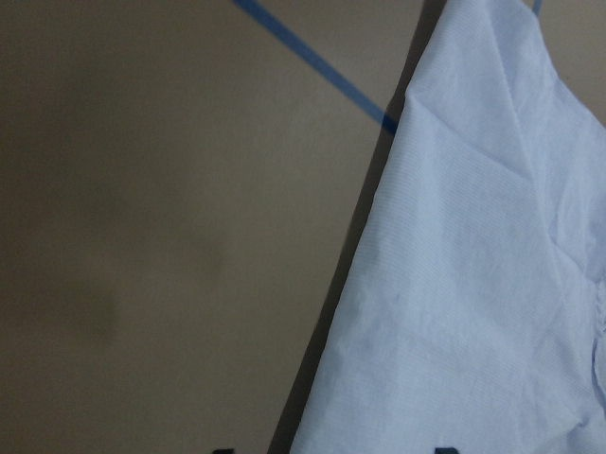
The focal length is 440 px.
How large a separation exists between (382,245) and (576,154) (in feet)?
0.91

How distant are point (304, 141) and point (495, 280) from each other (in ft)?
0.61

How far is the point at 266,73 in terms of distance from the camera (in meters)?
0.24

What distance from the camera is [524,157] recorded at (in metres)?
0.35

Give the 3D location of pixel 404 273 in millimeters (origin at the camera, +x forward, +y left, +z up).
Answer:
(273, -63, -27)

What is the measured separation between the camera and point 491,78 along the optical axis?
339 mm

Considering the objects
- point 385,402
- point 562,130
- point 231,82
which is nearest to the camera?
point 231,82

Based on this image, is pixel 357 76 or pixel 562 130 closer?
pixel 357 76

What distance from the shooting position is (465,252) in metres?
0.31

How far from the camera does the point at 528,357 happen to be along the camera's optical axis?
0.37 m

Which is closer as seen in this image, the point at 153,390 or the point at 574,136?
the point at 153,390

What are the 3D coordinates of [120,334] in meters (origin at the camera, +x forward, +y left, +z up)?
(0.198, 0.082, -0.047)

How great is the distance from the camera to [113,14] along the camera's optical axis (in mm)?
200

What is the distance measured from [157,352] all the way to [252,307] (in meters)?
0.05

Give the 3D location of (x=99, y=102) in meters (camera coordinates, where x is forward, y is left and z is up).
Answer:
(0.196, 0.091, 0.057)

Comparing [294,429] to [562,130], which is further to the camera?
[562,130]

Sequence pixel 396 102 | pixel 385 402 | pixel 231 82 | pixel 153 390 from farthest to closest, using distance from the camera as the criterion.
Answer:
pixel 396 102 → pixel 385 402 → pixel 231 82 → pixel 153 390

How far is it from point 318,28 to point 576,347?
0.35 m

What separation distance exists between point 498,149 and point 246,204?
213 millimetres

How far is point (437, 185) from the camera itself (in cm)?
29.9

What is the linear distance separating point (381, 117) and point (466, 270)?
0.407 ft

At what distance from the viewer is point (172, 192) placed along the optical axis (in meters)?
0.21

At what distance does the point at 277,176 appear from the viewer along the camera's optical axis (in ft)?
0.80
